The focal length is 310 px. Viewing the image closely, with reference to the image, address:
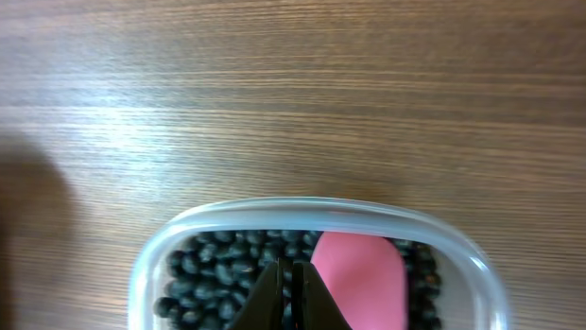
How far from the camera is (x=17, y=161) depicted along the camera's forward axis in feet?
0.757

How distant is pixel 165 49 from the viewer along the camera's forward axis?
207 millimetres

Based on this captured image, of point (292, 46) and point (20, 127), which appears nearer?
point (292, 46)

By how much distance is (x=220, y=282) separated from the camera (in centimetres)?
14.8

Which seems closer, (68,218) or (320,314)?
(320,314)

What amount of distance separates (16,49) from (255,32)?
18.5 cm

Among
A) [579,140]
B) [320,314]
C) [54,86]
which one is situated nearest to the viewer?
[320,314]

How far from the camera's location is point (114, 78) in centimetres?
21.4

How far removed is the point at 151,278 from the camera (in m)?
0.139

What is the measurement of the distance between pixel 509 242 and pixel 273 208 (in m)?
0.147

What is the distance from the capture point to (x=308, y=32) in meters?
0.192

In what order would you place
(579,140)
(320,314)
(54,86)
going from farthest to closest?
(54,86)
(579,140)
(320,314)

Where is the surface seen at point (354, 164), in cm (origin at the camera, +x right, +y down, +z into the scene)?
(3.9, -0.1, 19.1)

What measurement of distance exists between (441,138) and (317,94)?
80 mm

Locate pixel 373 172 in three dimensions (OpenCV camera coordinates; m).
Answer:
(0.050, 0.005, 0.190)

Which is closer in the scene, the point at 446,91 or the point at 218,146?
the point at 446,91

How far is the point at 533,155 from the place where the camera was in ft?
0.576

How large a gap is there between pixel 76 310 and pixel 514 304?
0.986ft

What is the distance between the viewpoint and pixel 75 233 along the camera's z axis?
0.226 metres

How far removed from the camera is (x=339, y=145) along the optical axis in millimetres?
192

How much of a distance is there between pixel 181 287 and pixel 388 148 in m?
0.138

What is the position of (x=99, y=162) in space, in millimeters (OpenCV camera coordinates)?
(-140, -2, 220)

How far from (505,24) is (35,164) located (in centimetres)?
33.1
